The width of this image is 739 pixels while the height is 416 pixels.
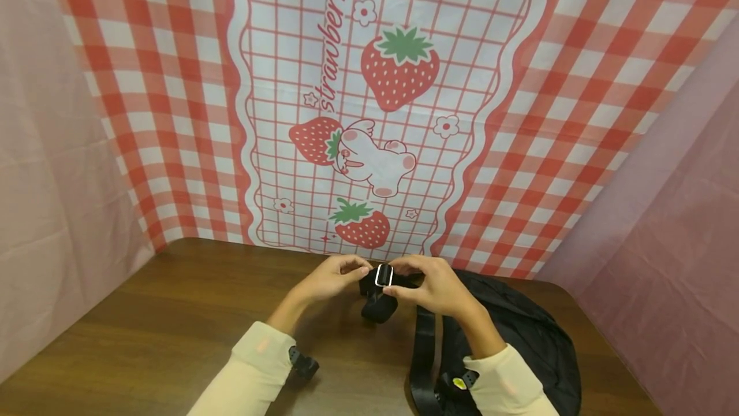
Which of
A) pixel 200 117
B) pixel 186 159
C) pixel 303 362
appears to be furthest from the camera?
pixel 186 159

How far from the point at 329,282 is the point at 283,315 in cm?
8.8

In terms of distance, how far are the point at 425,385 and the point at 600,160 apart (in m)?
0.551

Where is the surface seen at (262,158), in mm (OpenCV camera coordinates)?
(-206, -111, 575)

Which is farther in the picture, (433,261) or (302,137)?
(302,137)

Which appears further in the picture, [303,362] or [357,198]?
[357,198]

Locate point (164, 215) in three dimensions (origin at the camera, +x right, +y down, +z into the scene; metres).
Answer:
(-0.463, 0.022, 0.652)

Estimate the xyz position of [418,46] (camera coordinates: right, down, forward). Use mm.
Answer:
(85, -273, 430)

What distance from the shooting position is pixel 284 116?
519 mm

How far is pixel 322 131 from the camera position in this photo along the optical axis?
534mm

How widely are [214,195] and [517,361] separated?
0.665 m

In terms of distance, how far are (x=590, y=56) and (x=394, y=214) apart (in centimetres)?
44.8

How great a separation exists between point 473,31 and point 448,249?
0.489 m

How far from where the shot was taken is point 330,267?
0.490 metres

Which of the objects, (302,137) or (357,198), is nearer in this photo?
(302,137)

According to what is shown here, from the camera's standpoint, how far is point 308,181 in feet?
1.967

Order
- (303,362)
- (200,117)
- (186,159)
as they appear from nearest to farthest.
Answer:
(303,362) < (200,117) < (186,159)

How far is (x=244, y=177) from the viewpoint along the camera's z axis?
0.609 metres

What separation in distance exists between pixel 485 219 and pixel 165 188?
726 mm

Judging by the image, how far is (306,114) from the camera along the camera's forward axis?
517mm

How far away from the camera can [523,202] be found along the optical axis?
0.602 metres

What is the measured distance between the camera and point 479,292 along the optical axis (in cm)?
60.3

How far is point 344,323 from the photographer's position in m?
0.557
